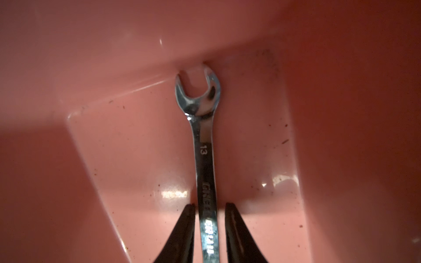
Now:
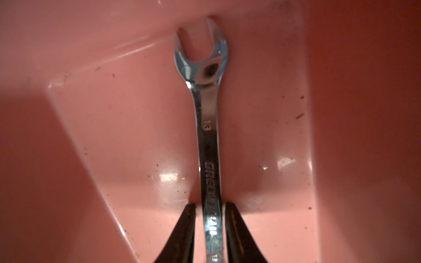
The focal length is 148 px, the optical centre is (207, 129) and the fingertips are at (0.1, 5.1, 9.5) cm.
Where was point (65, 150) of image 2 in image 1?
[80, 172]
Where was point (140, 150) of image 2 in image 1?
[145, 172]
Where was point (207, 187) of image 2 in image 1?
[204, 206]
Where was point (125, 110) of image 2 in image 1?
[133, 138]
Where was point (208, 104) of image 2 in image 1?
[204, 132]
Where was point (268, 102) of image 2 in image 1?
[257, 129]
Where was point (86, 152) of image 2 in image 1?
[95, 173]
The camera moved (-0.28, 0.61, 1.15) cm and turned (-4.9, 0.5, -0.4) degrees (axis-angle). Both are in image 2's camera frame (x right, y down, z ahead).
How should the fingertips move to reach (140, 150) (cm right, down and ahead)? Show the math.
In image 1: (145, 172)
Lens distortion: small
Without the rotation = (145, 172) rotated by (4.9, -0.5, 0.4) degrees = (145, 158)
Disparity in y = 158 - 150 = 8 px, too small to triangulate
Estimated depth ≈ 8.8 cm
Right of the camera = (x - centre x) * depth / focal length = (140 - 207) * 8.8 / 148 = -4.0 cm
Down from the camera = (y - centre y) * depth / focal length = (150 - 129) * 8.8 / 148 = 1.2 cm
From the fingertips = (right, down, depth) - fingertips = (-4.0, 1.2, 8.8) - (0.1, 5.1, 9.5) = (-4.1, -3.9, -0.7) cm
If I closed now, would that point be between the fingertips? no
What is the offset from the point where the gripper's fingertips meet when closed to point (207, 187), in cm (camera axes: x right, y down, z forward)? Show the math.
In image 1: (204, 206)
Lens distortion: small
Without the rotation = (204, 206) rotated by (4.9, -0.5, 0.4) degrees = (202, 191)
Disparity in x = 202 - 207 = -5 px, too small to triangulate
Estimated depth ≈ 8.9 cm
Right of the camera ≈ 0.0 cm
Down from the camera ≈ 3.2 cm
From the fingertips = (right, down, depth) - fingertips = (0.0, 3.2, 8.9) - (0.1, 5.1, 9.5) = (-0.1, -1.9, -0.6) cm
If I closed now, would that point be between the fingertips? no
